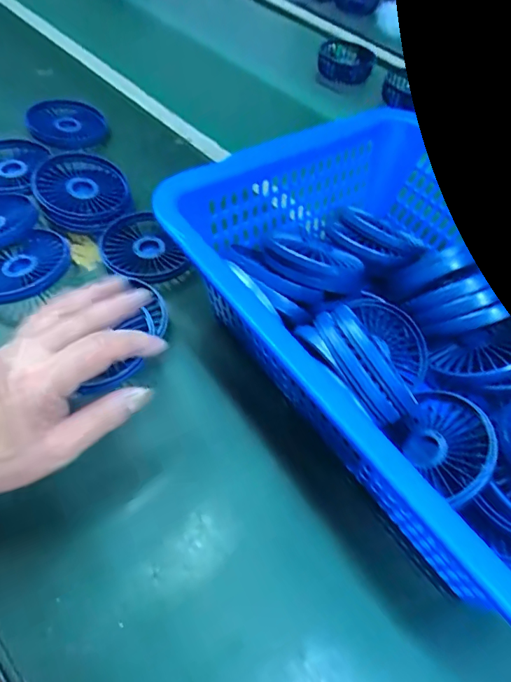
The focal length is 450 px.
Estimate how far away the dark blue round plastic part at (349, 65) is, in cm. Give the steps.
Edge pixels: (317, 62), (375, 62)
True span ≈ 9.6 cm
Span in pixels = 375 - 317 = 58 px
Depth = focal length × true span / span in pixels = 450 × 9.6 / 58 = 74.5 cm
